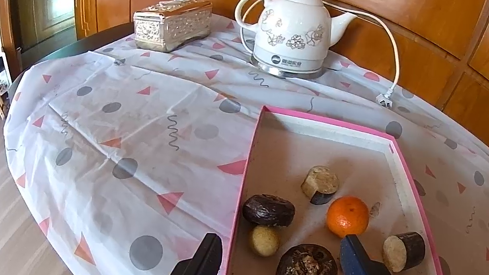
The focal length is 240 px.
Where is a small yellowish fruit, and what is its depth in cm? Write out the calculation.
Location: (264, 240)
Opposite edges: (262, 257), (266, 227)
Size in pixels = √((266 − 262)² + (257 − 227)²) = 30 px
Actual size ≈ 2.4 cm
Depth = focal length × actual size ÷ size in pixels = 240 × 2.4 ÷ 30 = 19.2 cm
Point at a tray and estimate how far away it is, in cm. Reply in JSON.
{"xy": [415, 190], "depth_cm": 24.6}
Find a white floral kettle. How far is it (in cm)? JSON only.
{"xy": [291, 34], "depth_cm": 38.1}
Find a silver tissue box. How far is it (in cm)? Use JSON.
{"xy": [172, 24], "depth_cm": 41.5}
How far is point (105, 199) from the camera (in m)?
0.193
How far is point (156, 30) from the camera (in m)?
0.406
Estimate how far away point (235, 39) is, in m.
0.531
